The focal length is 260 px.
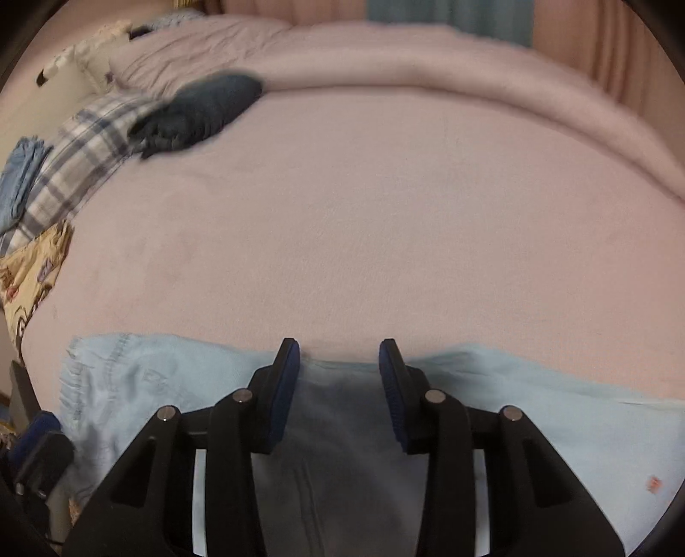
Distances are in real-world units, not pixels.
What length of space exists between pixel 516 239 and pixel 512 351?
9.3 centimetres

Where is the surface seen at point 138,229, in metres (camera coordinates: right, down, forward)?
(-0.231, -0.060, 0.226)

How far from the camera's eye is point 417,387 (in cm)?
8.1

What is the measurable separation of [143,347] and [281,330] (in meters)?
0.091

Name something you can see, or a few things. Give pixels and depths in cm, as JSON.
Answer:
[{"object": "pink bed", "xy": [385, 223], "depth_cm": 18.2}]

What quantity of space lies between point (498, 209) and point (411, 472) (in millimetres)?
197

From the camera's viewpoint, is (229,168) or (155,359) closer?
(155,359)

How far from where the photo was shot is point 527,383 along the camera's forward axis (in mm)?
94

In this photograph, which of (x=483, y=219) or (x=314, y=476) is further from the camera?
(x=483, y=219)

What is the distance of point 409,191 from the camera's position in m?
0.199

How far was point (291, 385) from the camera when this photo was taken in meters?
0.093

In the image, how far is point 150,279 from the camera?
181mm

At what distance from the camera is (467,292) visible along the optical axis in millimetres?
144

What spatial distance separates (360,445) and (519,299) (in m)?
0.126

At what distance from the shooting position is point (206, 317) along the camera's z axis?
5.96 inches

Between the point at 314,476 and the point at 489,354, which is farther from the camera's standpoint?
the point at 489,354

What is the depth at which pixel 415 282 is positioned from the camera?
0.152m

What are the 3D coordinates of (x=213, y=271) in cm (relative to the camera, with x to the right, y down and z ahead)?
(-9.4, -0.8, 17.5)
